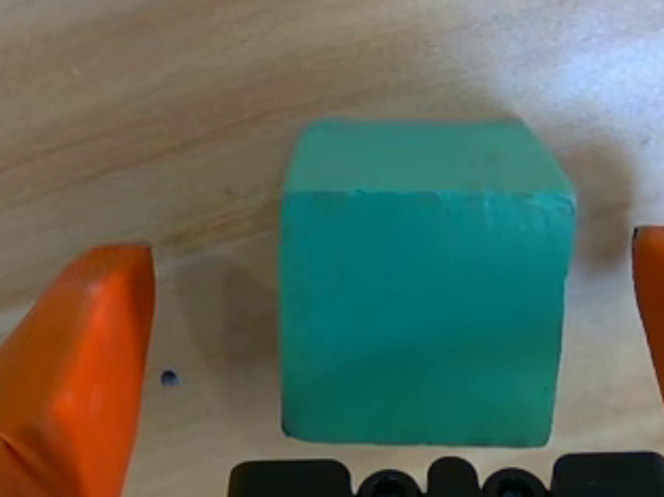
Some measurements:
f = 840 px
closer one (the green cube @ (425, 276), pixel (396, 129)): The green cube @ (425, 276).
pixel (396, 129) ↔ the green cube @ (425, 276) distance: 3.6 cm.
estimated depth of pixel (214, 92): 14.9 cm.
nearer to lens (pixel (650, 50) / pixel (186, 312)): Pixel (650, 50).
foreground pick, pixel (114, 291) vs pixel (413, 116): Pixel (114, 291).
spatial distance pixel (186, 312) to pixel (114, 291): 4.3 cm.
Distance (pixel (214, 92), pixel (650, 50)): 7.6 cm.
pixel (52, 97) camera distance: 15.1 cm.
